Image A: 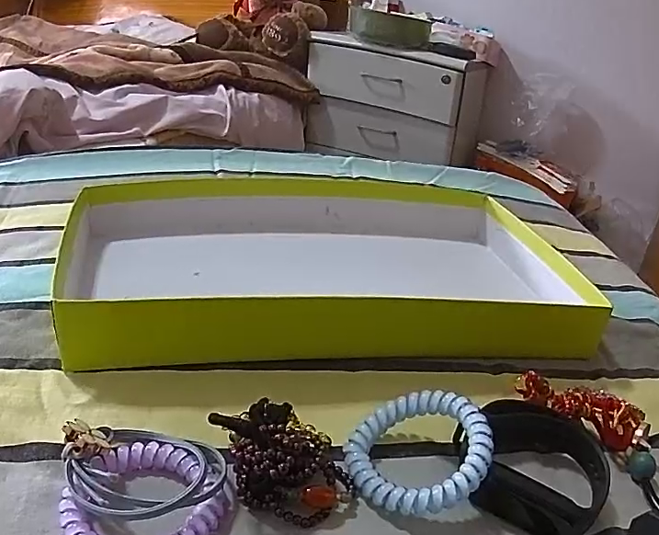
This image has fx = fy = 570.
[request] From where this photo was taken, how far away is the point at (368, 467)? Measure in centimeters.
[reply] 19.0 centimetres.
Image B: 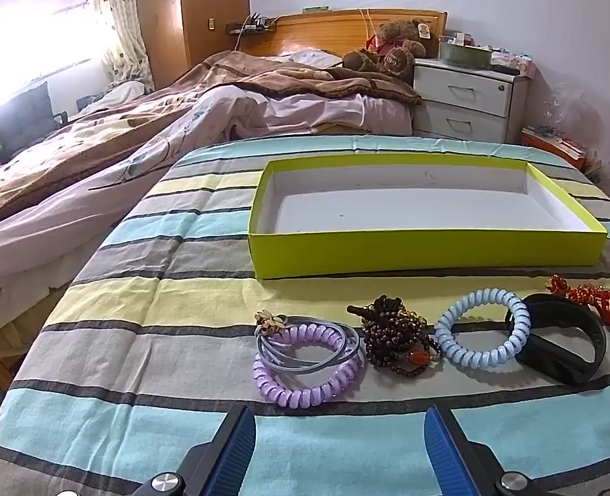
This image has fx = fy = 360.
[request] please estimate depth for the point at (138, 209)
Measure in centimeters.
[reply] 36.9 centimetres.
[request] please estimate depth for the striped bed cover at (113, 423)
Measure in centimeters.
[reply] 15.3 centimetres.
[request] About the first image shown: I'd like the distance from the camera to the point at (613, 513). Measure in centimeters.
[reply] 19.9 centimetres.
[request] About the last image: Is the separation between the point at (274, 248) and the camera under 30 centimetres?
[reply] Yes.
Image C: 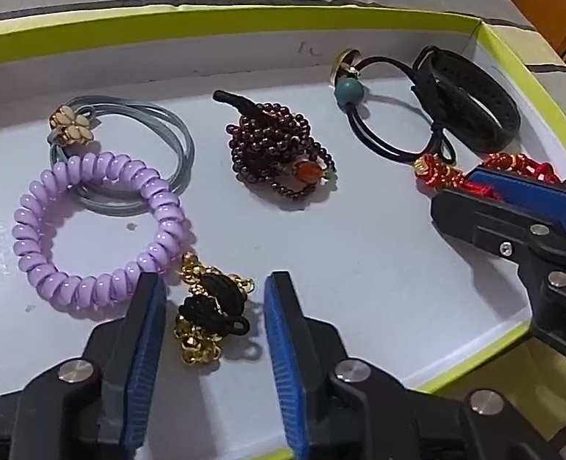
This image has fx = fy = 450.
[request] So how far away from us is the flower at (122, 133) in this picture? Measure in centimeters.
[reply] 15.7 centimetres.
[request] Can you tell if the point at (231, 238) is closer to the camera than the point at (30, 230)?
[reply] No.
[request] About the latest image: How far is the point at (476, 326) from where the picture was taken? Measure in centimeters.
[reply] 16.0 centimetres.
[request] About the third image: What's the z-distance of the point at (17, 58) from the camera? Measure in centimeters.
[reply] 13.7 centimetres.
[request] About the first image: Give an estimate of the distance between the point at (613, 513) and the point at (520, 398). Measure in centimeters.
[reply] 7.2 centimetres.
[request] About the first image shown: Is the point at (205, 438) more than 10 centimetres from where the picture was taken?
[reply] Yes.
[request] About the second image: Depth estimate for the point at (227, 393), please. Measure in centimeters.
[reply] 16.9 centimetres.
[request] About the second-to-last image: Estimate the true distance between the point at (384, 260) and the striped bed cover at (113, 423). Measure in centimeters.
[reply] 19.2 centimetres.
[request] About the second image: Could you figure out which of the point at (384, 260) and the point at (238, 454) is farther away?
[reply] The point at (384, 260).
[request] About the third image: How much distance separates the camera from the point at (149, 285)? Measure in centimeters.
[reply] 11.2 centimetres.
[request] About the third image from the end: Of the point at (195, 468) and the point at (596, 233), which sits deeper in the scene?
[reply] The point at (596, 233).
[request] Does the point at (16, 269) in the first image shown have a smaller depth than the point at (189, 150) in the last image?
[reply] No.
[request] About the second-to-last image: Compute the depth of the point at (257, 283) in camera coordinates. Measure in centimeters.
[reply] 24.0 centimetres.
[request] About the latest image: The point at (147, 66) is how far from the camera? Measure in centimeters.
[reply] 16.7 centimetres.
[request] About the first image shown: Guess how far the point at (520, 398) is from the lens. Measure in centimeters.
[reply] 25.5 centimetres.
